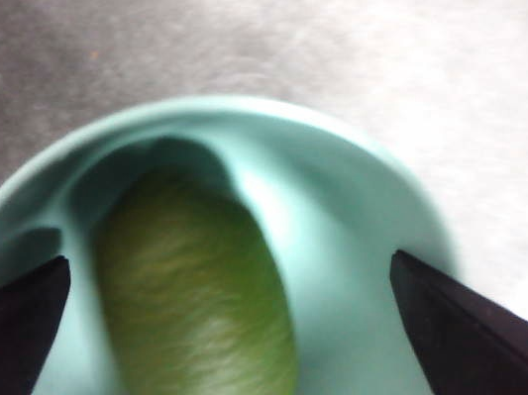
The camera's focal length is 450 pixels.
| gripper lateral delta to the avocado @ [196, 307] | 1 cm to the left |
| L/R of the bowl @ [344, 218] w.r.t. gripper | right |
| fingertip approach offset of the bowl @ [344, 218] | 3 cm |
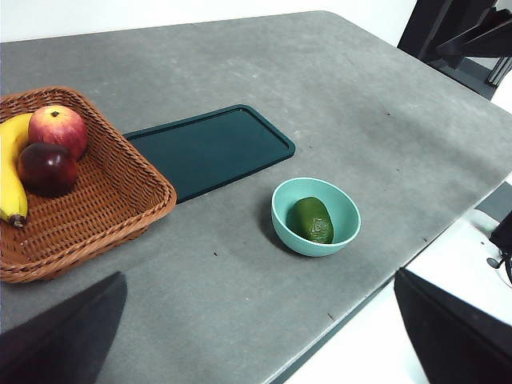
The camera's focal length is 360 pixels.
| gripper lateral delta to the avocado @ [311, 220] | 6 cm to the right |
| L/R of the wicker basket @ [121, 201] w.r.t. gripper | left |
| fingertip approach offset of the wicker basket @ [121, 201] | 34 cm |
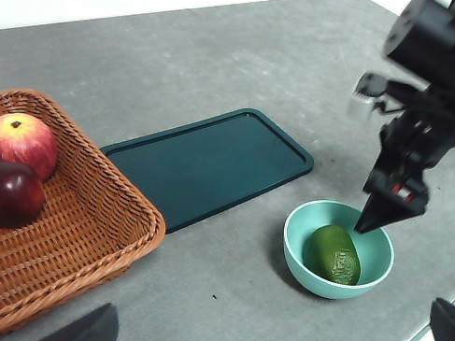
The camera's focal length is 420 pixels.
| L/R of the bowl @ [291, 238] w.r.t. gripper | right |
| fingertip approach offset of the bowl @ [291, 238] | 33 cm |
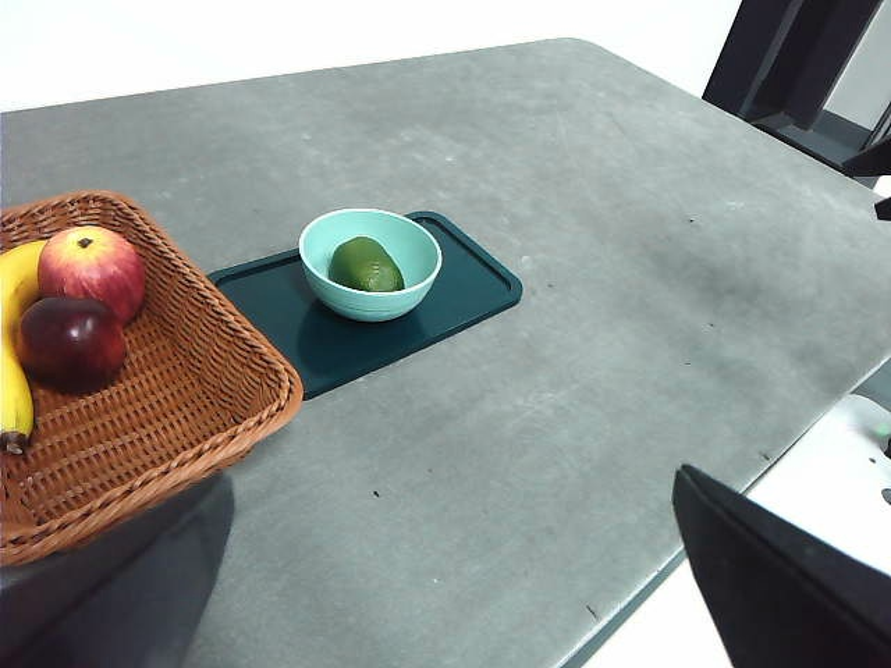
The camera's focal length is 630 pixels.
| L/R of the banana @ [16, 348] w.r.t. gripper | left |
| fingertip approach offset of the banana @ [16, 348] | 28 cm |
